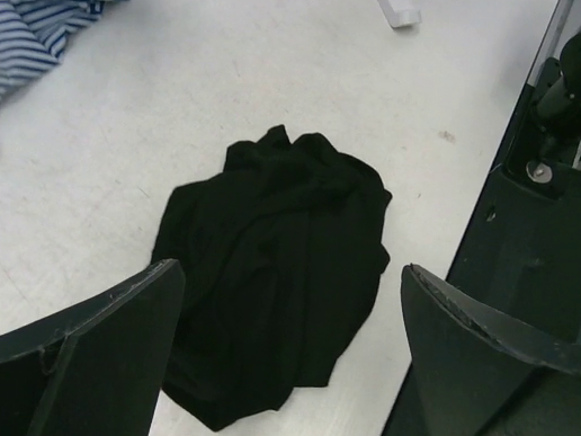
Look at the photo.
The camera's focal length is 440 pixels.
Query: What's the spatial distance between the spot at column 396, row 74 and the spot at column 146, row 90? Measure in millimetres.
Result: ~281mm
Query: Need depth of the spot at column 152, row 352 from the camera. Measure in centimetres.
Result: ~12.3cm
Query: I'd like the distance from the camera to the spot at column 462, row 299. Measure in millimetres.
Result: ~106mm
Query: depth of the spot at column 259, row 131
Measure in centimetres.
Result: ~46.3cm
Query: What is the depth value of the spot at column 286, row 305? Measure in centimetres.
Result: ~33.7cm
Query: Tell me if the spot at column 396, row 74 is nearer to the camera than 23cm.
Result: no
